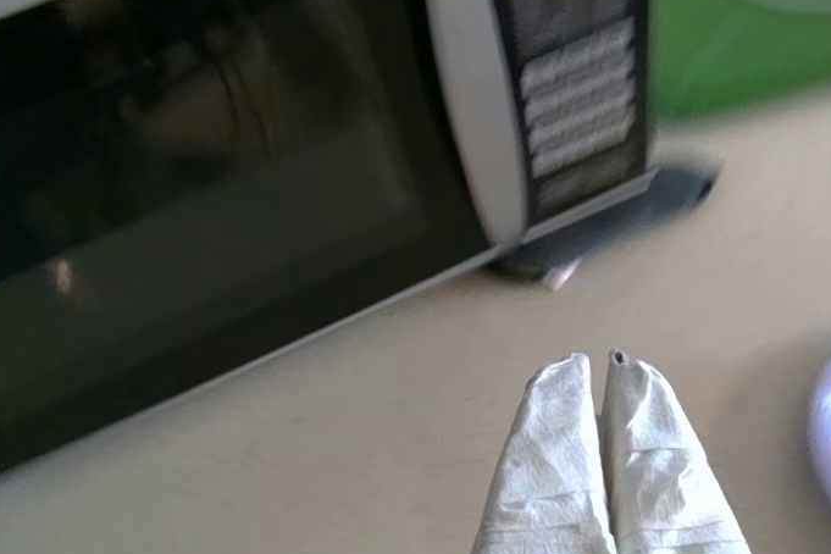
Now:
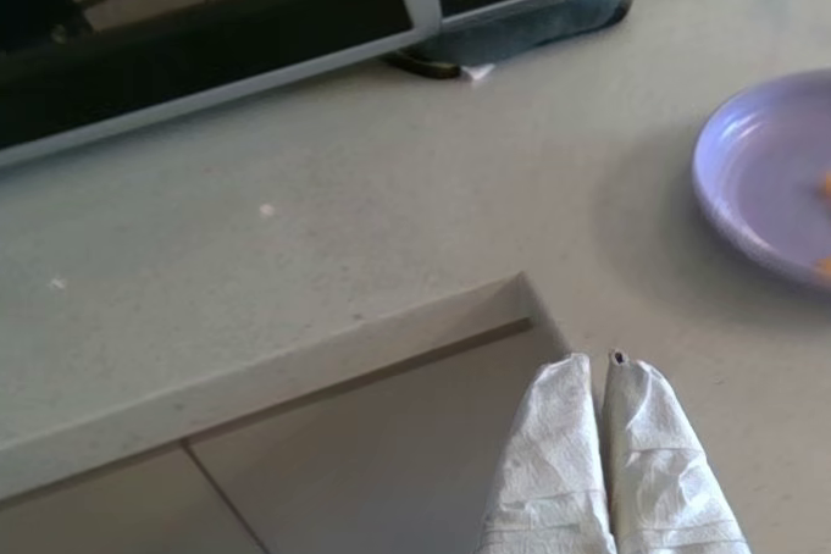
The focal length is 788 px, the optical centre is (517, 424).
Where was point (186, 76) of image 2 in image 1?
[269, 335]
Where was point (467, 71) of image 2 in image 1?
[553, 271]
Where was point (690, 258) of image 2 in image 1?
[818, 540]
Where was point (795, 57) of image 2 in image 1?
out of view
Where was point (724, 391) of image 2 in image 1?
out of view
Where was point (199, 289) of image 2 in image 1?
out of view
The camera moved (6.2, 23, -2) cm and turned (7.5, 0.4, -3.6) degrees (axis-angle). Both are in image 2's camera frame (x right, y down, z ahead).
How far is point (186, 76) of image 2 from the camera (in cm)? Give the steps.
Match in image 1: (269, 335)
Lens distortion: small
With the camera's turn undone = (269, 335) rotated by (-7.5, -0.4, 3.6) degrees = (268, 423)
Parallax in y = 423 − 76 = 347 px
Pixels from centre = 423 − 424 = -1 px
Depth = (focal length × move down − pixels from centre × move ahead) / parallax = (788 × 23 − (-1) × (-2)) / 347 = (18124 − 2) / 347 = 18122 / 347 = 52.2 cm
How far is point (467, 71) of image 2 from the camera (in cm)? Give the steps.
Match in image 1: (553, 271)
Lens distortion: small
With the camera's turn undone = (553, 271) rotated by (-7.5, -0.4, 3.6) degrees = (553, 378)
Parallax in y = 378 − 71 = 307 px
Pixels from centre = 378 − 424 = -46 px
Depth = (focal length × move down − pixels from centre × move ahead) / parallax = (788 × 23 − (-46) × (-2)) / 307 = (18124 − 92) / 307 = 18032 / 307 = 58.7 cm
